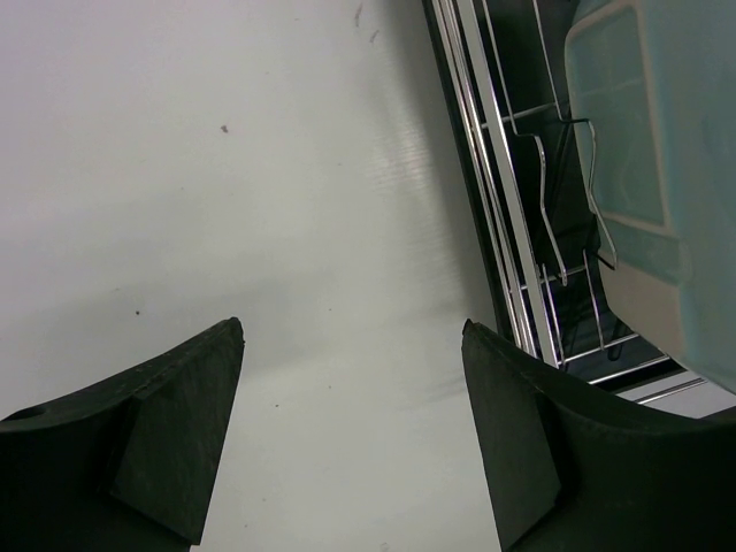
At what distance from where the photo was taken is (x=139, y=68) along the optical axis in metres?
0.300

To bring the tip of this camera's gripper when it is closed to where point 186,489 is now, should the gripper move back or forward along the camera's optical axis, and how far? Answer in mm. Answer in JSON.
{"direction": "back", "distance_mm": 45}

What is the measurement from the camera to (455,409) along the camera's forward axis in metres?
0.373

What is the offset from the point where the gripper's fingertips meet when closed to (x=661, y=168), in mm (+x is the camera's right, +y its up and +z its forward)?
(126, 63, 34)

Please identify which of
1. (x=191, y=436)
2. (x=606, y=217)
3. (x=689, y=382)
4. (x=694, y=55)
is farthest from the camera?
(x=689, y=382)

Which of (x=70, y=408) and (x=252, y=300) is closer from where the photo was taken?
(x=70, y=408)

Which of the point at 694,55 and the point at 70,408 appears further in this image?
the point at 694,55

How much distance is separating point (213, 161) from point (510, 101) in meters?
0.202

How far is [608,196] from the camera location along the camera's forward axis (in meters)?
0.237

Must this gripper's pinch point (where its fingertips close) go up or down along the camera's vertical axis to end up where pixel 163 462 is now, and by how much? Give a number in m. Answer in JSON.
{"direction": "down", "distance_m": 0.020}

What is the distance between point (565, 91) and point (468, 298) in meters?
0.159

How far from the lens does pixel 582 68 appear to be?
0.229 metres

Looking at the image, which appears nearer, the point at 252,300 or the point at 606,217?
the point at 606,217

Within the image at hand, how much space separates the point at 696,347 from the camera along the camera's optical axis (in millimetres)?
199

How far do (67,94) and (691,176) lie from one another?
0.362 meters

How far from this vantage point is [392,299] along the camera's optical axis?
0.349 metres

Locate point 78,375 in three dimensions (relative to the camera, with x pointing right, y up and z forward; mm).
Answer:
(-221, -74, 335)

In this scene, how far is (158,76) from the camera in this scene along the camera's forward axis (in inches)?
11.88

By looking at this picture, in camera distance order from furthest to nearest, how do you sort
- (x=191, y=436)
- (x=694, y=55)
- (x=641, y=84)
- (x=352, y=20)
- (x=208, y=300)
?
(x=208, y=300) → (x=352, y=20) → (x=641, y=84) → (x=694, y=55) → (x=191, y=436)

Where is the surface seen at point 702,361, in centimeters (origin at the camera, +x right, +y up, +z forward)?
(14.8, -3.8, 20.0)

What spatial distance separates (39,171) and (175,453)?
11.74 inches

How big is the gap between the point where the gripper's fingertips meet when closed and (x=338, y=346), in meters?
0.207

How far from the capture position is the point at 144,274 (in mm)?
326

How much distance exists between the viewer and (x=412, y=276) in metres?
0.347

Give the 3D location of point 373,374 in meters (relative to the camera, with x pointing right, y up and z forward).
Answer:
(0.001, -0.078, 0.359)

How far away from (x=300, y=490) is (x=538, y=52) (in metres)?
0.368

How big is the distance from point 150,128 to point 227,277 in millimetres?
115
